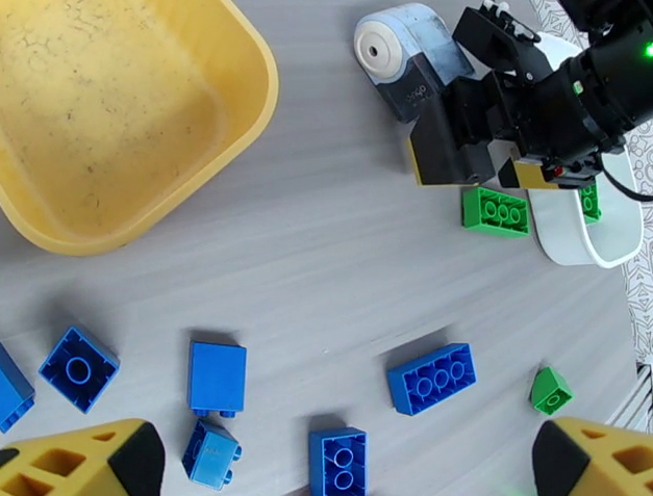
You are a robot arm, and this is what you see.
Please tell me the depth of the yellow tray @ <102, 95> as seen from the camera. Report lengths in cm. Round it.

24 cm

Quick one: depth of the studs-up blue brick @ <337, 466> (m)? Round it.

0.25 m

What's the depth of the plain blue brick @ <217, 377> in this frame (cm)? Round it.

23 cm

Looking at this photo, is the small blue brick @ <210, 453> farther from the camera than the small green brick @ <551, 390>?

No

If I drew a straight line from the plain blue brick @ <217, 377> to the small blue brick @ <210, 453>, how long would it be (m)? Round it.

0.04 m

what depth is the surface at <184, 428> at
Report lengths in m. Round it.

0.23 m

